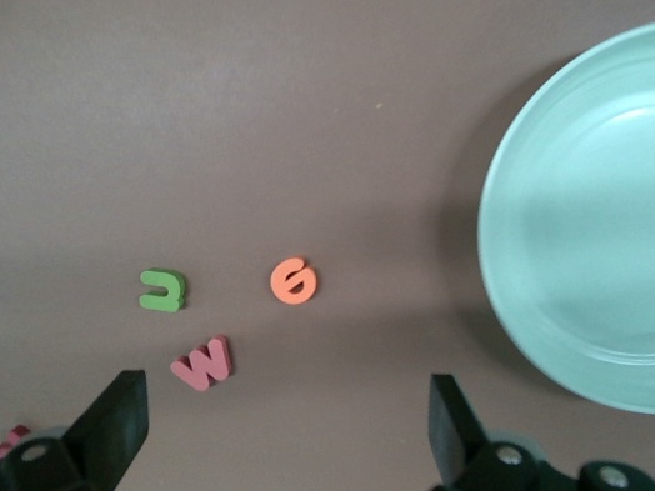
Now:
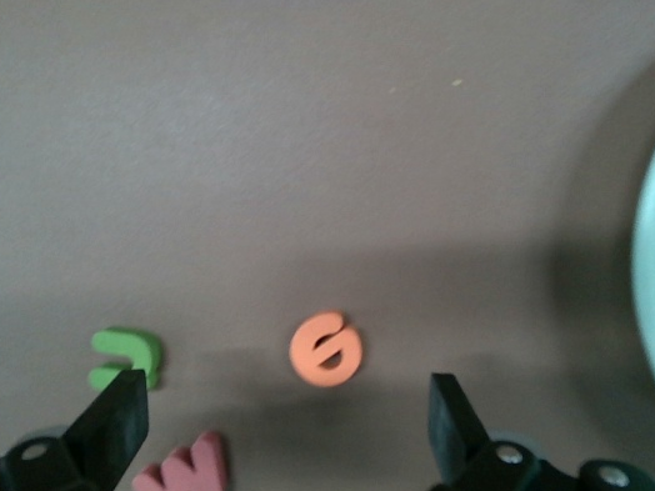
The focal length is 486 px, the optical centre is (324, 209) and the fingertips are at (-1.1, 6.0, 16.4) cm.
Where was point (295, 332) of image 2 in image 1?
[274, 269]
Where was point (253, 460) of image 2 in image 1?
[247, 352]
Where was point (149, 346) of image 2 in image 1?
[178, 280]
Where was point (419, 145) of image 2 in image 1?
[353, 147]
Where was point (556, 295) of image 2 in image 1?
[442, 247]
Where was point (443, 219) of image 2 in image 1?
[370, 196]
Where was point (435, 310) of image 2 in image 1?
[365, 256]
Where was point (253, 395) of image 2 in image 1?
[246, 310]
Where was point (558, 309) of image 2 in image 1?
[444, 255]
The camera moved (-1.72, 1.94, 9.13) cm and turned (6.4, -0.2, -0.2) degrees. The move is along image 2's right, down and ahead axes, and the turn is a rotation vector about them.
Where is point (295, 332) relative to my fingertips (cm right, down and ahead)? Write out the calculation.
Same point in image 1: (274, 269)
Lens distortion: small
Without the rotation = (274, 269) rotated by (-6.4, 0.2, 0.2) degrees = (274, 325)
Parallax in x = 274 - 295 = -21 px
Pixels from centre = 274 - 324 = -50 px
Depth = (focal length * move right - pixels from centre * move ahead) / parallax = (486 * (-1.72) - (-50) * 9.13) / (-21) = (-835.92 - (-456.5)) / (-21) = -379.42 / (-21) = 18.1 cm
Right of the camera = (x - centre x) * depth / focal length = (295 - 324) * 18.1 / 486 = -1.1 cm
Down from the camera = (y - centre y) * depth / focal length = (332 - 209) * 18.1 / 486 = 4.6 cm
Offset = (right, down, depth) - fingertips = (-1.1, 4.6, 18.1) - (-1.1, 6.0, 16.4) = (0.0, -1.4, 1.7) cm
If I closed now, would that point be between the fingertips? no
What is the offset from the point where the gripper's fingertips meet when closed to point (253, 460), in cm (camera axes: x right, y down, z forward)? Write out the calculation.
Same point in image 1: (247, 352)
Lens distortion: small
Without the rotation = (247, 352) rotated by (-6.4, 0.2, 0.2) degrees = (245, 413)
Parallax in y = 413 - 460 = -47 px
Pixels from centre = 413 - 209 = 204 px
Depth = (focal length * move down - pixels from centre * move ahead) / parallax = (486 * 1.94 - 204 * 9.13) / (-47) = (942.84 - 1862.52) / (-47) = -919.68 / (-47) = 19.6 cm
Right of the camera = (x - centre x) * depth / focal length = (253 - 324) * 19.6 / 486 = -2.9 cm
Down from the camera = (y - centre y) * depth / focal length = (460 - 209) * 19.6 / 486 = 10.1 cm
Offset = (right, down, depth) - fingertips = (-2.9, 10.1, 19.6) - (-1.1, 6.0, 16.4) = (-1.8, 4.1, 3.2) cm
If I closed now, would that point be between the fingertips? no
